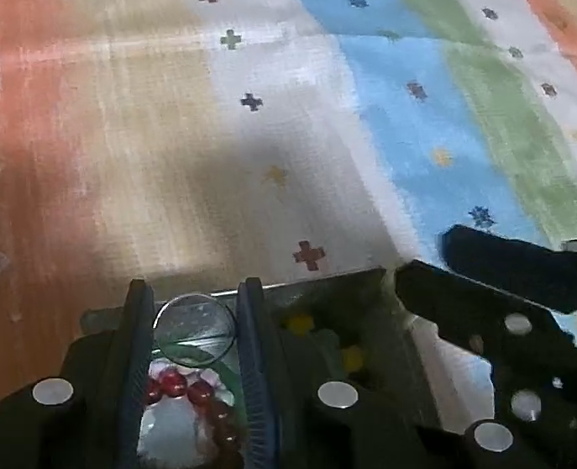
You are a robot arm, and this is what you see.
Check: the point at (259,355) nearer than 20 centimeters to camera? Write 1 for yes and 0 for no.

1

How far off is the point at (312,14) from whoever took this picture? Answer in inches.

Maybe 16.0 inches.

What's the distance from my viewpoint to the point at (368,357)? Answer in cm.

The camera is 26.5 centimeters from the point at (368,357).

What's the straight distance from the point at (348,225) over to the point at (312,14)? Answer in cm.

Looks like 19.6 centimeters.

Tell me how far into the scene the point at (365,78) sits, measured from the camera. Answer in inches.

Estimated at 15.0 inches.

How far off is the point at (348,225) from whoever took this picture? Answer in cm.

32.1 centimeters, roughly.

